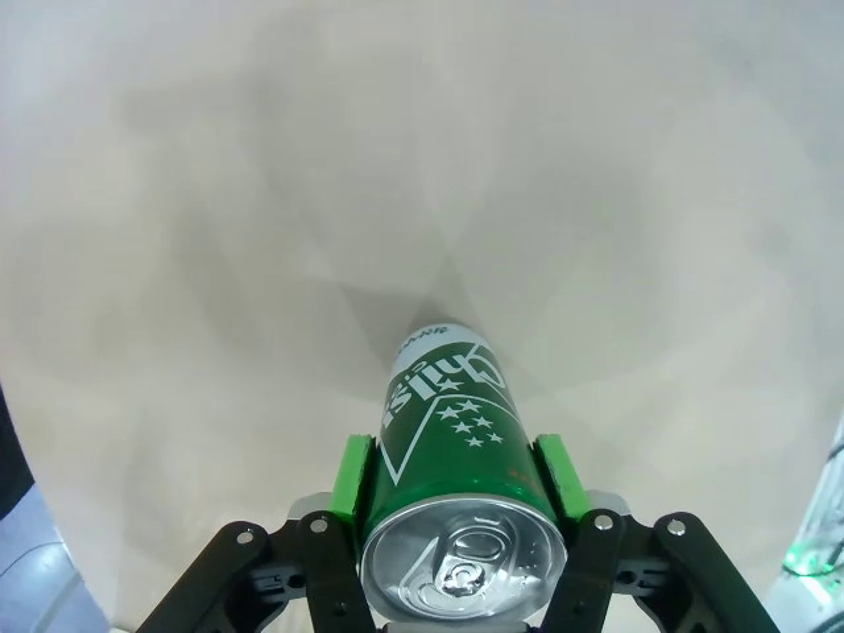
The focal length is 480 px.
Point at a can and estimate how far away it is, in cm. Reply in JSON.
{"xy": [464, 546], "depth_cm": 10.2}
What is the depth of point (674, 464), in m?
0.250
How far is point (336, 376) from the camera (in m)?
0.236
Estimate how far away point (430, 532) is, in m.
0.101
